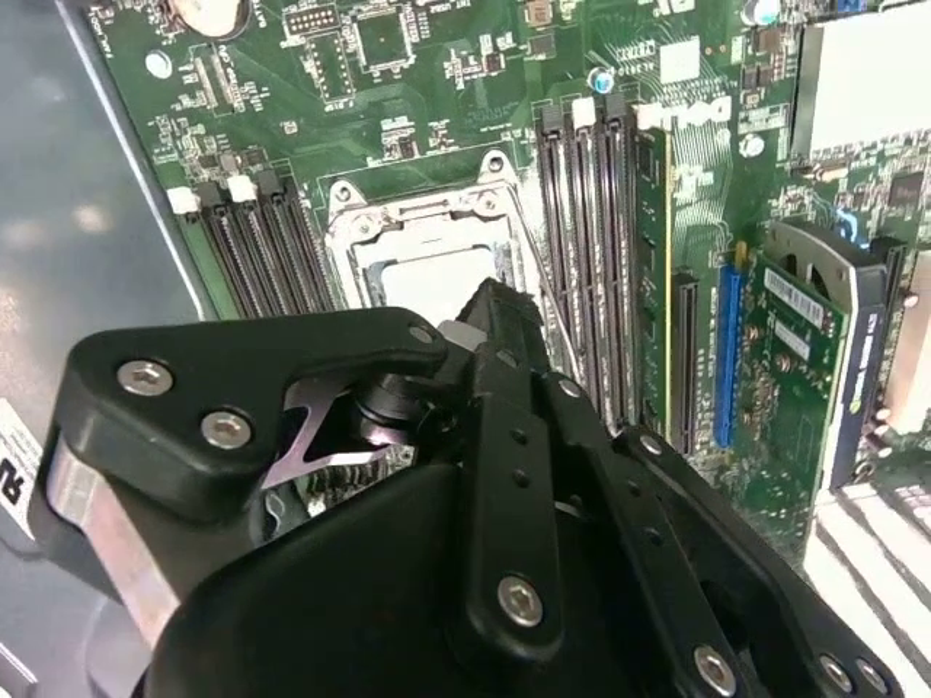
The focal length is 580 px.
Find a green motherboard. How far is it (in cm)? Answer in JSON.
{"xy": [602, 156], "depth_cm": 20.6}
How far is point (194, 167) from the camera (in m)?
0.204
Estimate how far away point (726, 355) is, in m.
0.248
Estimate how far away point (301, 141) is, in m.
0.201
